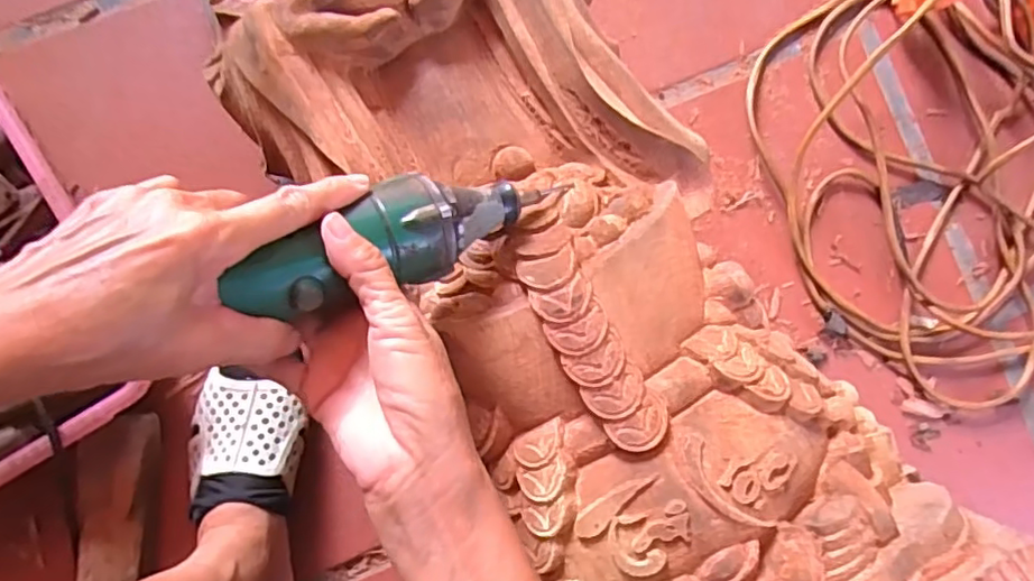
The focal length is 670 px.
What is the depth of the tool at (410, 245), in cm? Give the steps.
Edge pixels: (218, 286), (567, 186)
Physical size across the line of sight ≈ 19.2 cm
Size in pixels = √((567 − 218)² + (286 − 186)²) = 363 px
Depth = focal length × physical size ÷ size in pixels = 670 × 19.2 ÷ 363 = 35.4 cm
